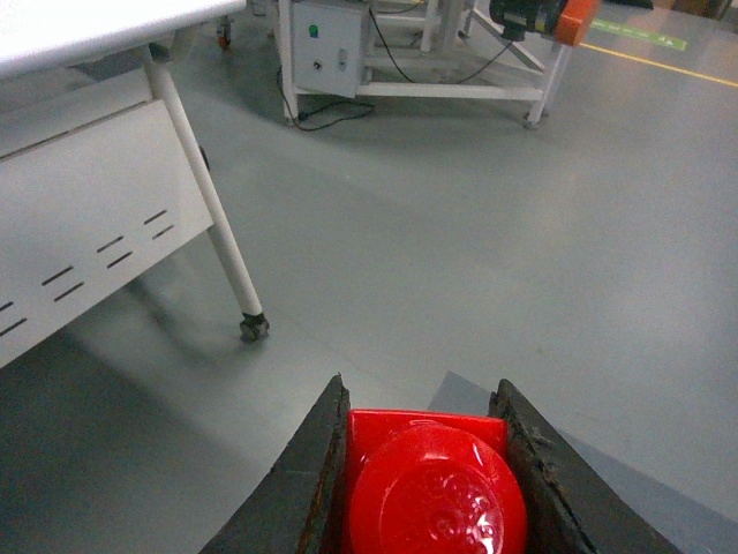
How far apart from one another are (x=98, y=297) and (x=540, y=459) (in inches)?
33.87

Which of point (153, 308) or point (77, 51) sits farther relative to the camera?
point (153, 308)

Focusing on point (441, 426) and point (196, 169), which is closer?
point (441, 426)

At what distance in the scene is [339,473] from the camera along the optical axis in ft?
0.263

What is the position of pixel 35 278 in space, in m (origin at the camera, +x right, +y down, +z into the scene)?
(-0.510, -0.014, 0.692)

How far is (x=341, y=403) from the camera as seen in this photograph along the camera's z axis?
0.093 meters

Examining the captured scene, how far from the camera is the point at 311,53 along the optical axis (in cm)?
172.5

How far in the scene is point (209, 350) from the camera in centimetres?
114.3

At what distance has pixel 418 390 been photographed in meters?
1.106

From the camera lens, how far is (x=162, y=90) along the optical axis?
0.782 meters

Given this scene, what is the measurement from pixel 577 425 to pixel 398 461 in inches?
45.14

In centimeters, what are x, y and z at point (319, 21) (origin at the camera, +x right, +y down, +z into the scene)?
(-19.7, -95.5, 164.5)

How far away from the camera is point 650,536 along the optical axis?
0.062 metres

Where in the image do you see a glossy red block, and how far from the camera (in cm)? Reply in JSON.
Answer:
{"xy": [429, 491], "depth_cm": 6.8}

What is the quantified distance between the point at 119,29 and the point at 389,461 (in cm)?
66.9

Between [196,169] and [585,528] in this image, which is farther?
[196,169]

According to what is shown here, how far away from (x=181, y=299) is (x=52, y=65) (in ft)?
2.667

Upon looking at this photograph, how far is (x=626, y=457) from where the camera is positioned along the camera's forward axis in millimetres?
1030
